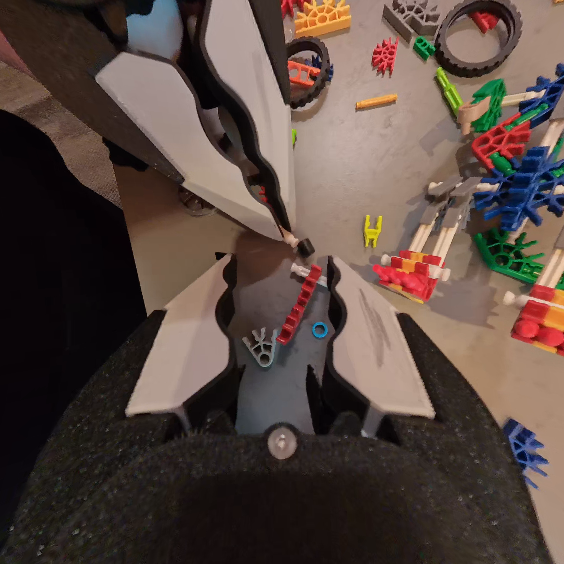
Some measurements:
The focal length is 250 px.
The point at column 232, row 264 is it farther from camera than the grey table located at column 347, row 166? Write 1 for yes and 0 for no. 0
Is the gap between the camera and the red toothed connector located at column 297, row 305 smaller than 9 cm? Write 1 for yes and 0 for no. 0
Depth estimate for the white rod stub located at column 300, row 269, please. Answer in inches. 6.2 in
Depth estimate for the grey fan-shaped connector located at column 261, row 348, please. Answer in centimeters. 15.8 cm
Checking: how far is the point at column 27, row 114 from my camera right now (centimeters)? 140.6 cm
